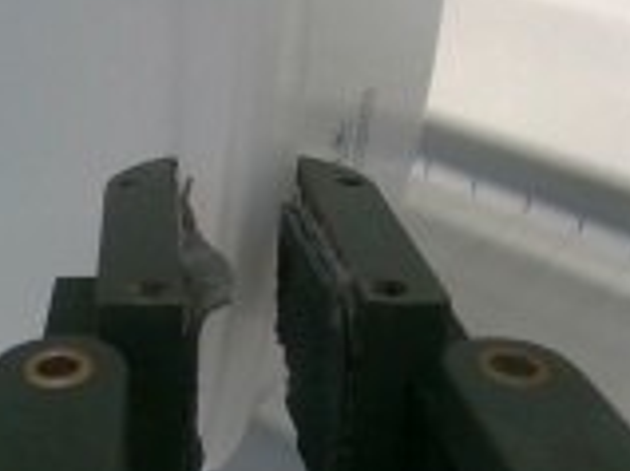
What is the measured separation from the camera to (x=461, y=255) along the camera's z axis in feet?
1.35

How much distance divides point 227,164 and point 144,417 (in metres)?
0.04

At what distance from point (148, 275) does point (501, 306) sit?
32.5 cm

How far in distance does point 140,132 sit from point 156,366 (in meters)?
0.06

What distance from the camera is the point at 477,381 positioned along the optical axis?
0.07m

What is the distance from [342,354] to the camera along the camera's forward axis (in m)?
0.08

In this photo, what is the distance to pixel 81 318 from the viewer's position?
0.08 m

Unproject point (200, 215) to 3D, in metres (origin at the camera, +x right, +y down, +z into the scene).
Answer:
(-0.016, -0.003, 0.115)

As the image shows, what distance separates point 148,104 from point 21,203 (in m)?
0.05

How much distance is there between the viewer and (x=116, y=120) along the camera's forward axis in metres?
0.13

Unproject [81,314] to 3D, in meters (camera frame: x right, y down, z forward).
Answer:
(-0.022, 0.008, 0.080)

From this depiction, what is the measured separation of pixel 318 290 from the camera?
87mm

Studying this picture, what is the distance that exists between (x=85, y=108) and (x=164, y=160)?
1.09 inches

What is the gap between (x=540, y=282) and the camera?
0.40 metres

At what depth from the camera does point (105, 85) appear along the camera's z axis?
0.12 meters

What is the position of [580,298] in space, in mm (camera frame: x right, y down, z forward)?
(108, 26, 388)

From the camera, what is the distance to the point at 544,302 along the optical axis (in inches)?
15.30

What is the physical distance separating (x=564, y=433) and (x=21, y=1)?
4.06 inches
